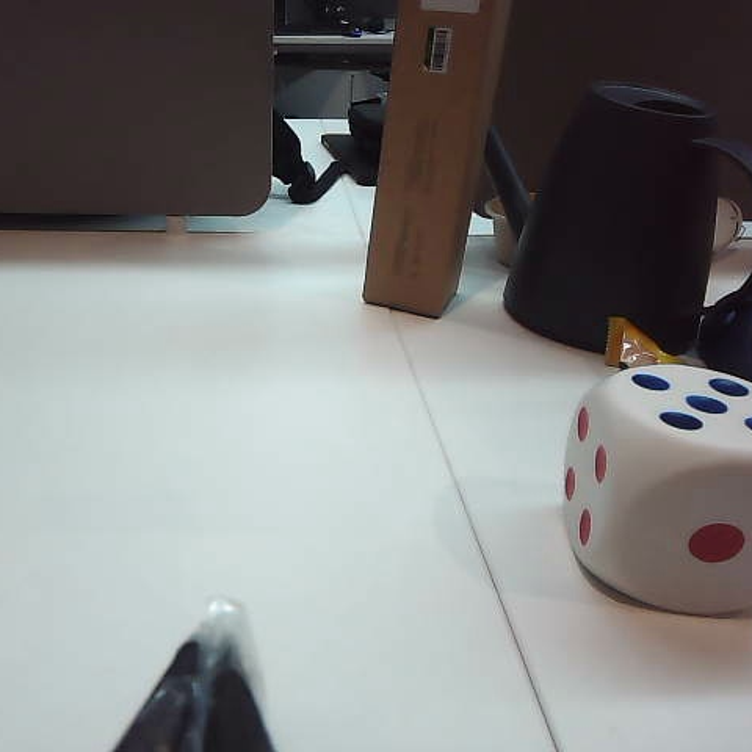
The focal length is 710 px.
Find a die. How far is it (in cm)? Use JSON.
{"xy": [672, 488], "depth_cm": 27.5}
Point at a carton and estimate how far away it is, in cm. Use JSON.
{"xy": [437, 149], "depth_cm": 51.8}
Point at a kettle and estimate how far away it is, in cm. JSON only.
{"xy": [619, 212], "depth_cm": 48.8}
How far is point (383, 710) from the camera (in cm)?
26.2
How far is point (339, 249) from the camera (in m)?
0.717
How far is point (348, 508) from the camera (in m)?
0.362
